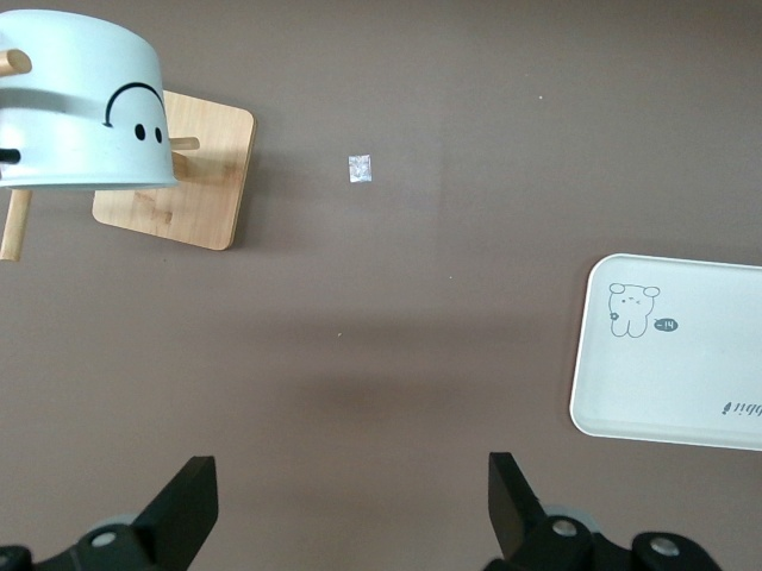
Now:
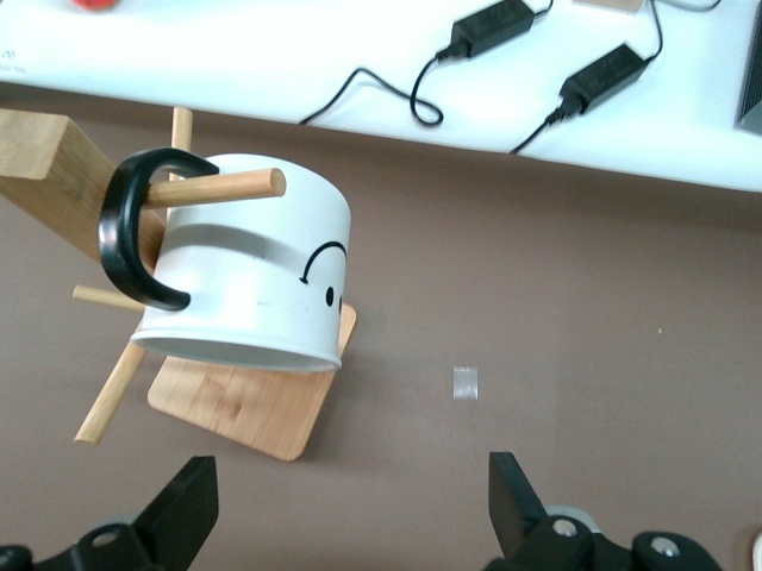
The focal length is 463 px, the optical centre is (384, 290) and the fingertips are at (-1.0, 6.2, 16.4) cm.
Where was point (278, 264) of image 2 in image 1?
[78, 115]
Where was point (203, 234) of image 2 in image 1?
[9, 99]
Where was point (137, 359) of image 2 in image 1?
[25, 198]
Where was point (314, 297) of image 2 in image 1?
[122, 136]
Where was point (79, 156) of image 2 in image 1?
out of view
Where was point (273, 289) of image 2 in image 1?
[81, 136]
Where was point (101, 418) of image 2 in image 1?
[12, 242]
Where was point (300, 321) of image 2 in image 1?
[116, 158]
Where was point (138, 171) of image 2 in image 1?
out of view
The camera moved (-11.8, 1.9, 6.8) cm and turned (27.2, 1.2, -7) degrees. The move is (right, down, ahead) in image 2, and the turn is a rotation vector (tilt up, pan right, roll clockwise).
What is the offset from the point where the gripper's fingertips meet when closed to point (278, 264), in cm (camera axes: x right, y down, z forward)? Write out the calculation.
In image 1: (78, 115)
Lens distortion: small
Corrected for the turn = (78, 115) rotated by (-27.2, -1.2, 7) degrees = (97, 308)
Shift in x = 97 - 278 = -181 px
Pixels from centre = 97 - 384 = -287 px
Depth = (focal length · move right - pixels from centre · move ahead) / shift = (463 · (-11.8) - (-287) · 6.8) / (-181) = (-5463.4 - (-1951.6)) / (-181) = -3511.8 / (-181) = 19.4 cm
Right of the camera = (x - centre x) · depth / focal length = (278 - 384) · 19.4 / 463 = -4.4 cm
Down from the camera = (y - centre y) · depth / focal length = (264 - 290) · 19.4 / 463 = -1.1 cm
Offset = (right, down, depth) - fingertips = (-4.4, -1.1, 19.4) - (-1.0, 6.2, 16.4) = (-3.4, -7.3, 3.0) cm
Between the fingers? no
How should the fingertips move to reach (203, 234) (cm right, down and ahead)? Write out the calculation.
In image 1: (9, 99)
Lens distortion: small
Corrected for the turn = (9, 99) rotated by (-27.2, -1.2, 7) degrees = (40, 286)
Shift in x = 40 - 203 = -163 px
Pixels from centre = 40 - 384 = -344 px
Depth = (focal length · move right - pixels from centre · move ahead) / shift = (463 · (-11.8) - (-344) · 6.8) / (-163) = (-5463.4 - (-2339.2)) / (-163) = -3124.2 / (-163) = 19.2 cm
Right of the camera = (x - centre x) · depth / focal length = (203 - 384) · 19.2 / 463 = -7.5 cm
Down from the camera = (y - centre y) · depth / focal length = (234 - 290) · 19.2 / 463 = -2.3 cm
Offset = (right, down, depth) - fingertips = (-7.5, -2.3, 19.2) - (-1.0, 6.2, 16.4) = (-6.5, -8.5, 2.8) cm
Between the fingers? no
